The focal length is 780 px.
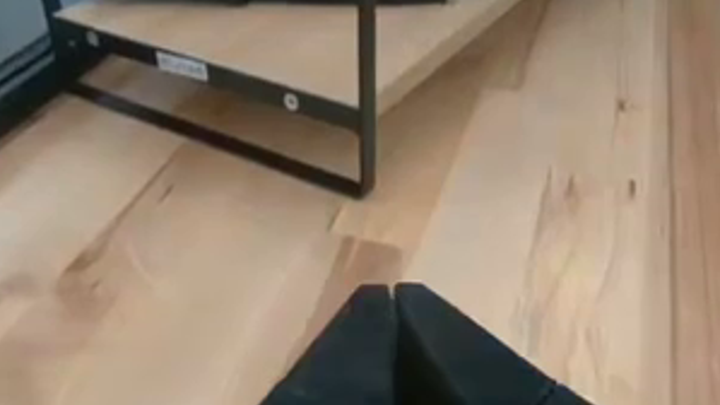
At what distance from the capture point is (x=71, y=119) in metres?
0.413

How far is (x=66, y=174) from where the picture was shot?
370 millimetres

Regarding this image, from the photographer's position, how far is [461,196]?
0.352 metres

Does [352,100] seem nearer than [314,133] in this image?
Yes

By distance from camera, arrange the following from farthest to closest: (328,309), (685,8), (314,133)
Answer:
(685,8) → (314,133) → (328,309)

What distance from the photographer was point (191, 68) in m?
0.371

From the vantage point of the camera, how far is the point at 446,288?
0.305 meters

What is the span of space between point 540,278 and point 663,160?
0.110m

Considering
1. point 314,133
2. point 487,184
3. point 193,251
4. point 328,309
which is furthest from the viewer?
point 314,133

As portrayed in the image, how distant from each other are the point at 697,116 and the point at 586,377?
0.649 ft

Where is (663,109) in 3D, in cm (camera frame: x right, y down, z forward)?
(15.8, -4.9, 41.2)

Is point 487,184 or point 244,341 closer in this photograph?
point 244,341

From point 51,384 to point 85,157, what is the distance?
0.147m

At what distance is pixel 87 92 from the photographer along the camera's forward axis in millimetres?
431

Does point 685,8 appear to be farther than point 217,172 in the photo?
Yes

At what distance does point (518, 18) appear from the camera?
20.09 inches

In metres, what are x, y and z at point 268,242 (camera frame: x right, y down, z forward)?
(-0.039, 0.016, 0.327)

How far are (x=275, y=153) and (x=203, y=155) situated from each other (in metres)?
0.036

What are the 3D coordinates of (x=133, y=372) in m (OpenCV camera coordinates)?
(-0.079, 0.059, 0.270)

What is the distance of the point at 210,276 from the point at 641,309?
0.542 feet

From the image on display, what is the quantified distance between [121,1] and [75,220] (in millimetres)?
144

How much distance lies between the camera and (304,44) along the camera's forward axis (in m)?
0.375

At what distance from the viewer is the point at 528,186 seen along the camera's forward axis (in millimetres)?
358
